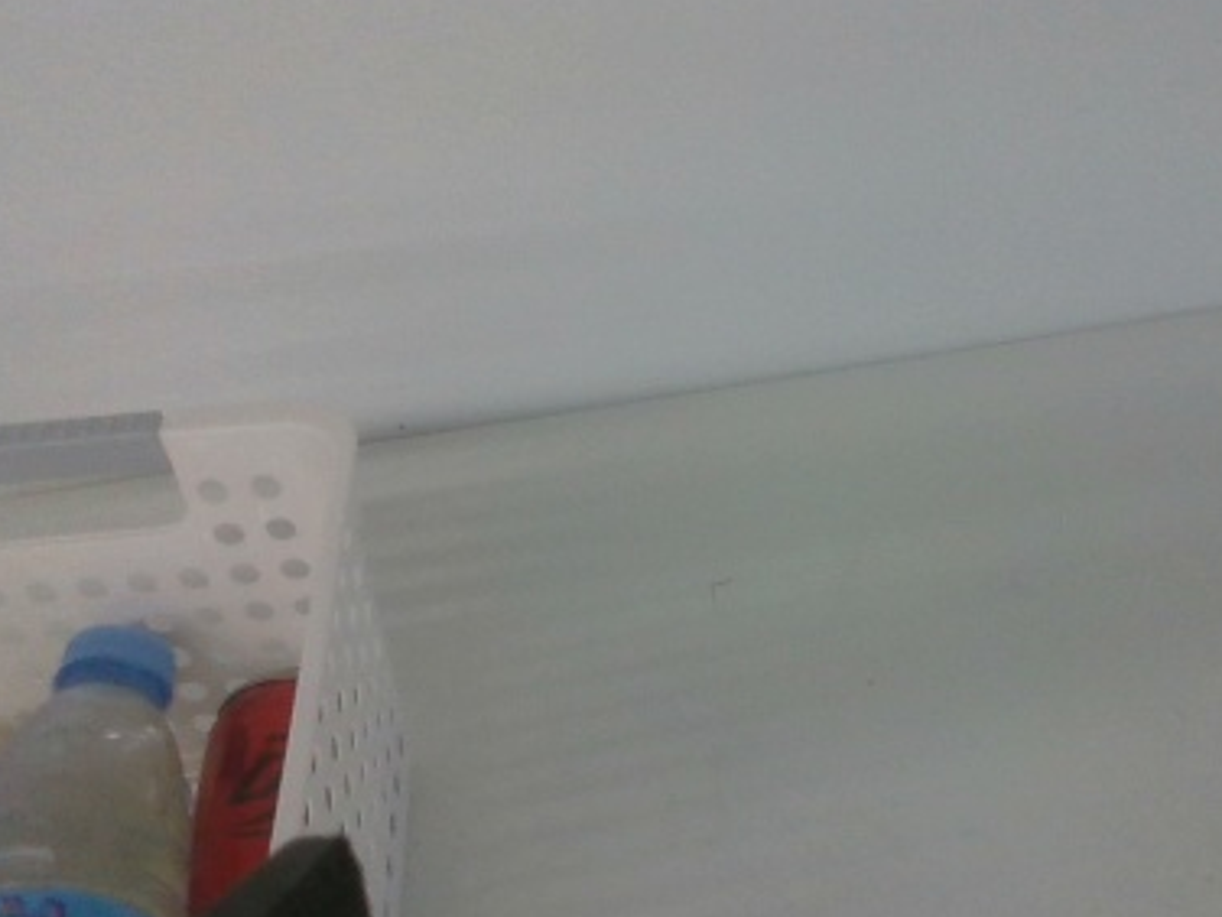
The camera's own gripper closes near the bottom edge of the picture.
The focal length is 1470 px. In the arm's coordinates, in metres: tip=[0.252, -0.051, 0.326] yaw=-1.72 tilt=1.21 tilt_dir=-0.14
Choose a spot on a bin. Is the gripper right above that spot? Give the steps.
Bin: pixel (352, 664)
Going straight down, the gripper lands: below the image
Offset right in the image ~ -0.126 m
Offset up in the image ~ 0.200 m
Image right, in the arm's axes = (cos(yaw), sin(yaw)) = (cos(-1.72), sin(-1.72)) = (-0.149, -0.989)
Image up, in the arm's axes = (-sin(yaw), cos(yaw)) = (0.989, -0.149)
Move = offset right * image right + offset up * image up = -0.126 * (-0.149, -0.989) + 0.200 * (0.989, -0.149) = (0.217, 0.095) m
Goal = tip + move = (0.252, -0.051) + (0.217, 0.095) = (0.469, 0.044) m
Distance to move = sqrt(0.217**2 + 0.095**2) = 0.237 m
Lined up (within 0.02 m)? 0.237 >= 0.02, so no
